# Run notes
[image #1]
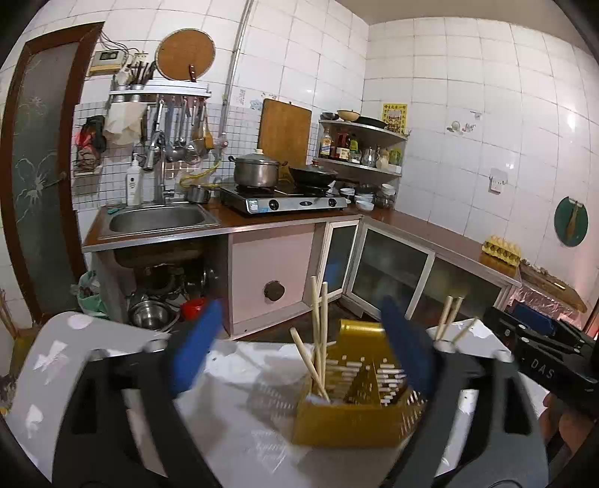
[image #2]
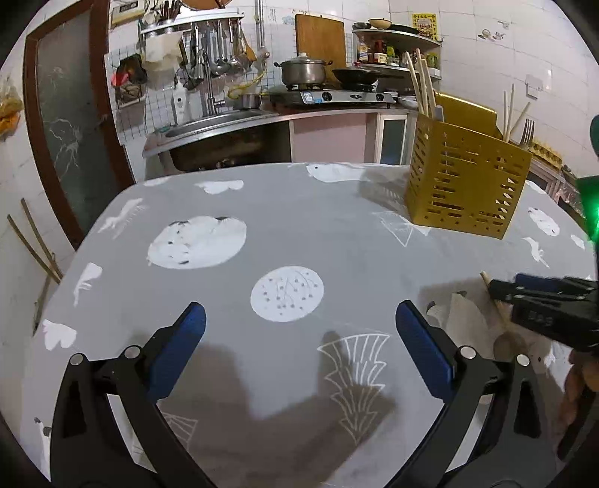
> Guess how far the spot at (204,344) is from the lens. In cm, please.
Around 14.9 cm
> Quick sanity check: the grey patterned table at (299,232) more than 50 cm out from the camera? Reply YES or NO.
NO
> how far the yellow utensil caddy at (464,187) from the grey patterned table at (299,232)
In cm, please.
Around 20.1 cm
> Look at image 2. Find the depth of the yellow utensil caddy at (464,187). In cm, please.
Around 21.4 cm
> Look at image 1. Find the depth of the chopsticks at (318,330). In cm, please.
Around 22.7 cm
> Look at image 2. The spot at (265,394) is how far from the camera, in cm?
Around 12.3 cm
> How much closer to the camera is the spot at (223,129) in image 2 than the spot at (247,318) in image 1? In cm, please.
47.7 cm
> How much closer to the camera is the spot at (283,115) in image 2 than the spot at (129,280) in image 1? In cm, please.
28.5 cm
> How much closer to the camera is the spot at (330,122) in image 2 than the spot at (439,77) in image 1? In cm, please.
23.2 cm
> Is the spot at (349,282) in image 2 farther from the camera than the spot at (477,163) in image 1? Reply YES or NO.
NO
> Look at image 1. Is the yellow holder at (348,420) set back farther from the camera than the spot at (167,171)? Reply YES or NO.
NO
